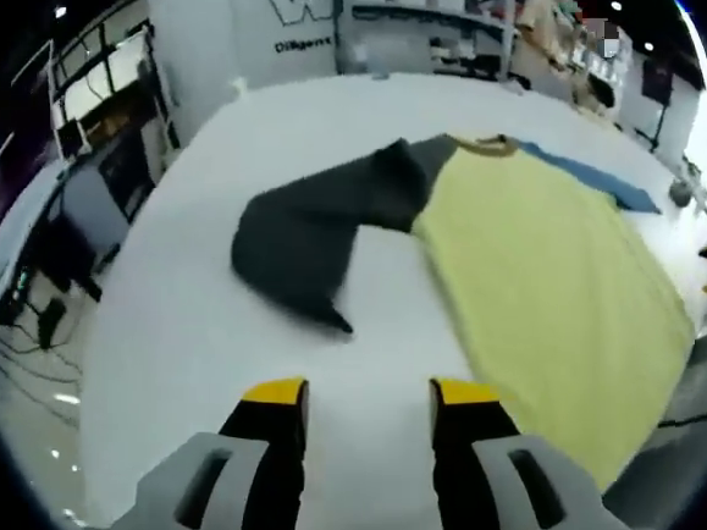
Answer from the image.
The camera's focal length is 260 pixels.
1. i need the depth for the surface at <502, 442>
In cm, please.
I'd estimate 5.5 cm.
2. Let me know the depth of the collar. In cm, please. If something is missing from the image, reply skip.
About 21.8 cm from the camera.
